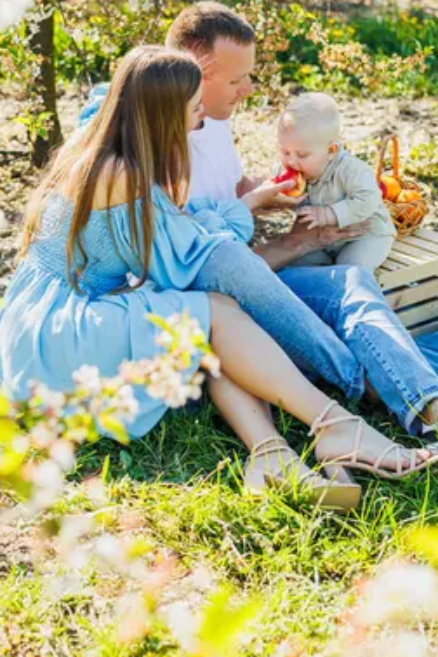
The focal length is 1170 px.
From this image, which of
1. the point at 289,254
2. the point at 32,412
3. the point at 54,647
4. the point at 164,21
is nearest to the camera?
the point at 32,412

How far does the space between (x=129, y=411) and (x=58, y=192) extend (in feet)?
4.61

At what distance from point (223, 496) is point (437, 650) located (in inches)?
28.4

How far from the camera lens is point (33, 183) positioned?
524 centimetres

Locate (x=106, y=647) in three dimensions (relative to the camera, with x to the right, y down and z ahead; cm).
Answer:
(-24, 68, 256)

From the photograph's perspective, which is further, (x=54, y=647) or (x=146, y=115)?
(x=146, y=115)

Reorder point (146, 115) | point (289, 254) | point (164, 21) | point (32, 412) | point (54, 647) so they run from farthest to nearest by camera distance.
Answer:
point (164, 21) > point (289, 254) > point (146, 115) > point (54, 647) > point (32, 412)

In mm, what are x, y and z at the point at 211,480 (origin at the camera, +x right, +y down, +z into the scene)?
(-22, 416, 3235)

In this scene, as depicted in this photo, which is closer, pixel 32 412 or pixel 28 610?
pixel 32 412

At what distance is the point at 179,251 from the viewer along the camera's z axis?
10.9ft

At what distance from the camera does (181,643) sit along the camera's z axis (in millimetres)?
2505

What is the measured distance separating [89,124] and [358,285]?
0.93m

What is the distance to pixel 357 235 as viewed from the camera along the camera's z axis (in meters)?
3.76

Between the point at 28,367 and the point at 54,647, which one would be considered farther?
the point at 28,367

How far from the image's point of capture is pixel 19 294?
3416 millimetres

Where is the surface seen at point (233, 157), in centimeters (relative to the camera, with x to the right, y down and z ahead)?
(5, -58, 393)

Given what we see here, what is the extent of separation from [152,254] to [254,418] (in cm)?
55

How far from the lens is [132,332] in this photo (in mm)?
3176

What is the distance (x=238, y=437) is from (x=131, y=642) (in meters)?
0.90

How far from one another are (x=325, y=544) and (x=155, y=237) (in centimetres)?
98

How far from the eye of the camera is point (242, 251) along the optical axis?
10.9 feet

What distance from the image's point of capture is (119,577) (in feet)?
9.33

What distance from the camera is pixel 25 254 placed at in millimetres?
3494
